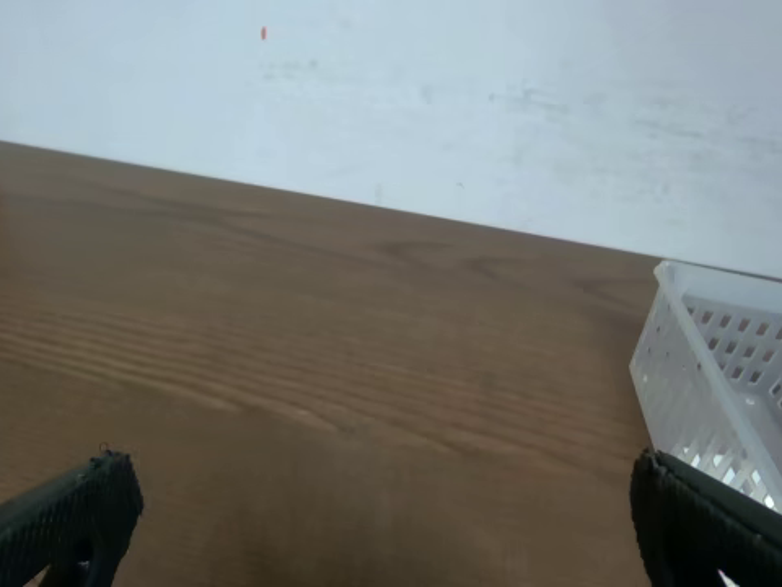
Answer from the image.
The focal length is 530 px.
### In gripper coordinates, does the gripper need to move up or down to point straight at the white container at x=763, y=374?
You'd move down.

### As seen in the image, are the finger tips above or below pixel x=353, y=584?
The finger tips appear above pixel x=353, y=584 in the image.

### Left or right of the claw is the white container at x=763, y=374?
Right, judging by the image.

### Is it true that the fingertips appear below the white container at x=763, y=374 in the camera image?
Yes.

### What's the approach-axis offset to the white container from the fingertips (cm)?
Around 26.3 cm to go.

